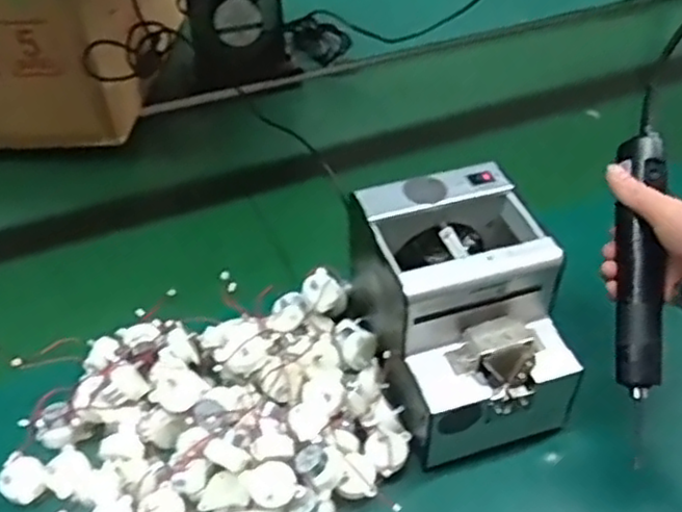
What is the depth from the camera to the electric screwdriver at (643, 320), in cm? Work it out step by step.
Opposite edges: (639, 135), (639, 466)
Real span parallel to the image plane ≈ 25.7 cm
Apparent span = 466 - 135 = 331 px
Focal length ≈ 730 px
Depth = focal length · real span / apparent span = 730 · 25.7 / 331 = 56.7 cm
